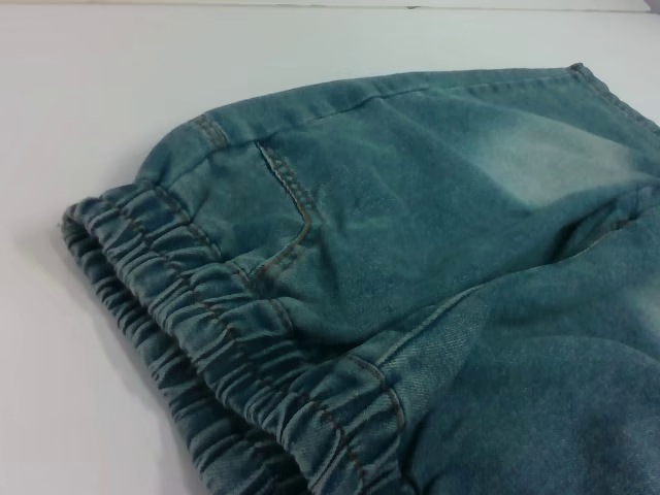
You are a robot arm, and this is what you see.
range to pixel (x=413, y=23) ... 53.5 cm
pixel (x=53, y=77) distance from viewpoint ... 32.3 cm
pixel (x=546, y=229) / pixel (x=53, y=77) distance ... 27.0 cm
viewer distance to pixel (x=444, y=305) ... 27.7 cm
